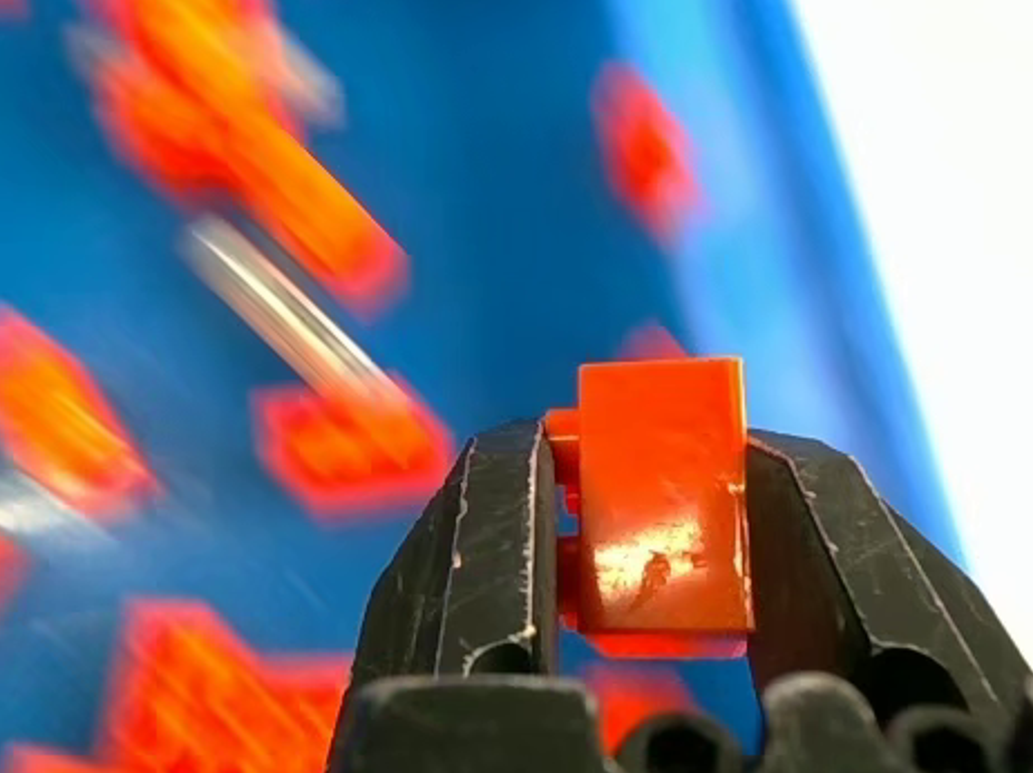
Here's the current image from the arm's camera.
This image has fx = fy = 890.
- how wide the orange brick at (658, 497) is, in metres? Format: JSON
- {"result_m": 0.02}
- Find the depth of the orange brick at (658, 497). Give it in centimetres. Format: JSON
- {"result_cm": 10}
